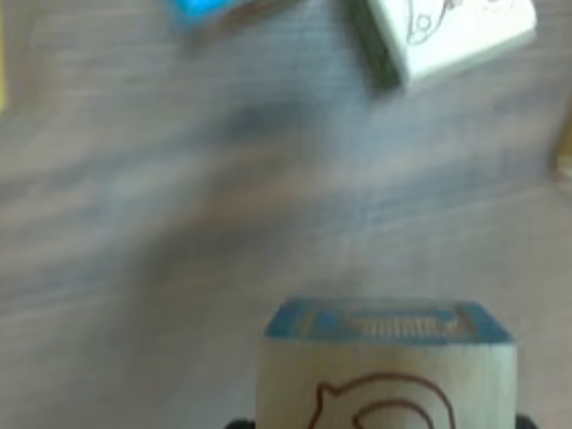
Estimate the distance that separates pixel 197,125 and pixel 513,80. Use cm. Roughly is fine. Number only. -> 8
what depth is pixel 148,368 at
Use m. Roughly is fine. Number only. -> 0.17
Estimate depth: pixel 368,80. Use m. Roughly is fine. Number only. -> 0.16
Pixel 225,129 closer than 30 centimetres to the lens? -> yes
